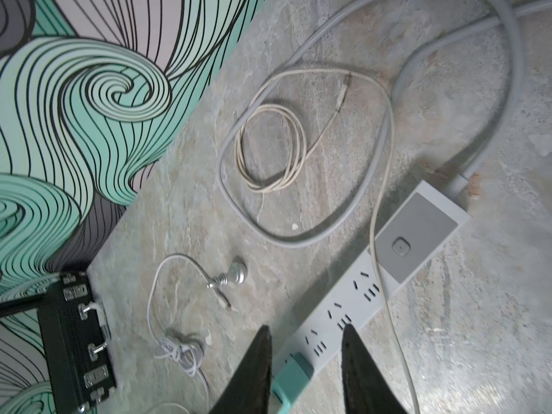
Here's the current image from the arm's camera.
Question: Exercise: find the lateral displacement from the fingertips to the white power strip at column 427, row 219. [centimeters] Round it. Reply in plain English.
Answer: For the fingers to line up with the white power strip at column 427, row 219, the hand should shift 10cm to the right.

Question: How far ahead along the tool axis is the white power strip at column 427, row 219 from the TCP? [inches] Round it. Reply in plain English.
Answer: Measured along the approach axis, the fingertips are short of the white power strip at column 427, row 219 by 4in.

